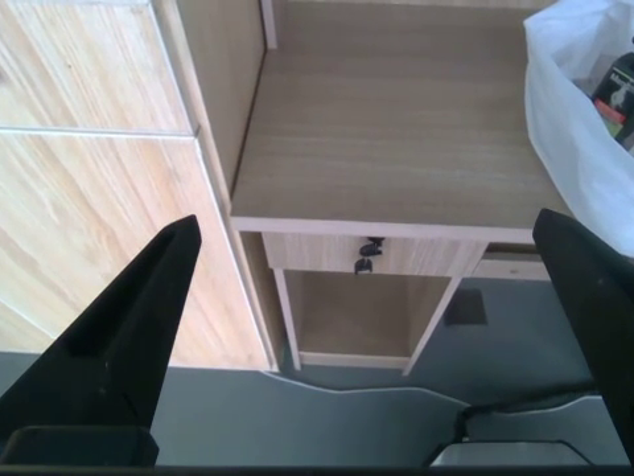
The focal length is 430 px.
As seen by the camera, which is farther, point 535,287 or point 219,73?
point 535,287

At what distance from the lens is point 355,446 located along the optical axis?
103.6cm

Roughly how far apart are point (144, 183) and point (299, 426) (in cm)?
78.3

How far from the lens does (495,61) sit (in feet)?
2.250

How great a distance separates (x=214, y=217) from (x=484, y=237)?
32.1 centimetres

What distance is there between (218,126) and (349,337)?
708 mm

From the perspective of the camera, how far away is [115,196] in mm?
513

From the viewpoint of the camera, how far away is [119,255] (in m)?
0.625

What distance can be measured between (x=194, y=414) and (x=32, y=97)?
880mm

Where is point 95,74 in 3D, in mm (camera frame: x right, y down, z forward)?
(-188, -138, 376)

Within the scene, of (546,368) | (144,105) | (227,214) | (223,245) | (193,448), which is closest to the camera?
(144,105)

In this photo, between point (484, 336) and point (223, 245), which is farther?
point (484, 336)

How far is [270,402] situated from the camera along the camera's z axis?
1.093 m

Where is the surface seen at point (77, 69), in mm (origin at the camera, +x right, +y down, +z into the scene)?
(-201, -141, 372)

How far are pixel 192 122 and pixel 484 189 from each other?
346 mm

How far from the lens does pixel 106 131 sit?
16.89 inches

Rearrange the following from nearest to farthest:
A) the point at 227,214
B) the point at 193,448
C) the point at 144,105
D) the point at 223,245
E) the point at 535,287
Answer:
1. the point at 144,105
2. the point at 227,214
3. the point at 223,245
4. the point at 193,448
5. the point at 535,287

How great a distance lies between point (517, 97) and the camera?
2.096 feet

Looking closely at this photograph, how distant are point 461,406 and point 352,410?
0.274m

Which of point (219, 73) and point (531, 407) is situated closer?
point (219, 73)

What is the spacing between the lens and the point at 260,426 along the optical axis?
1.060 metres

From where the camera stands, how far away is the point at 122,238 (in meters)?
0.588

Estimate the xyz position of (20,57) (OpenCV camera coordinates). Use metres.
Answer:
(-0.244, -0.148, 0.366)
